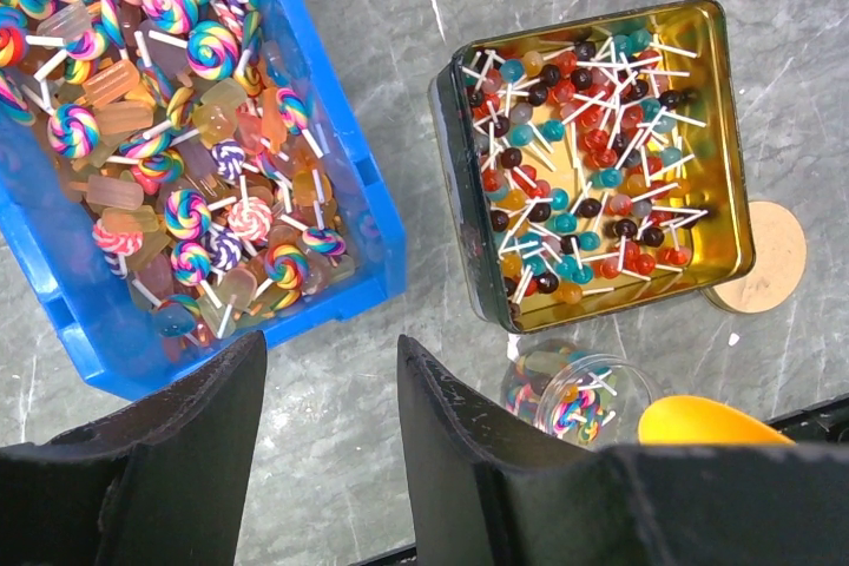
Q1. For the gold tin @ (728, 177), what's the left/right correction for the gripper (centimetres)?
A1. 24.7 to the right

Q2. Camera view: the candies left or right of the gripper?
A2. left

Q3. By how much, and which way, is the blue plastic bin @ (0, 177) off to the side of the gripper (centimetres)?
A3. 13.5 to the left

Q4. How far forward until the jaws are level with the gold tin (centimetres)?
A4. 18.1

